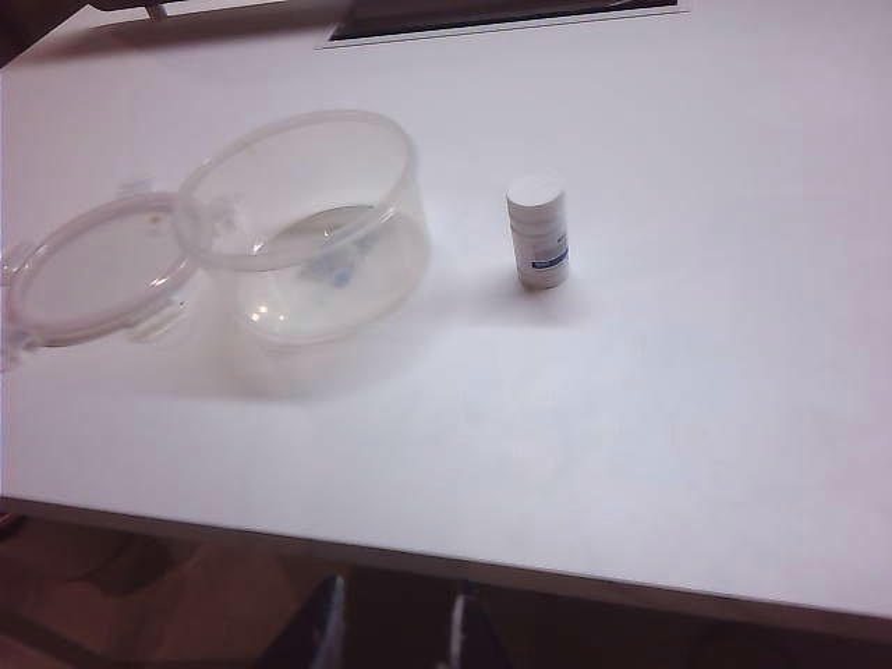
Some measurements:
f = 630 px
If you use the bottle as a reference, is the lid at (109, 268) on the left or the right in the photo? left
If the fingers spread to 50 millimetres, is the bottle too wide for them? no
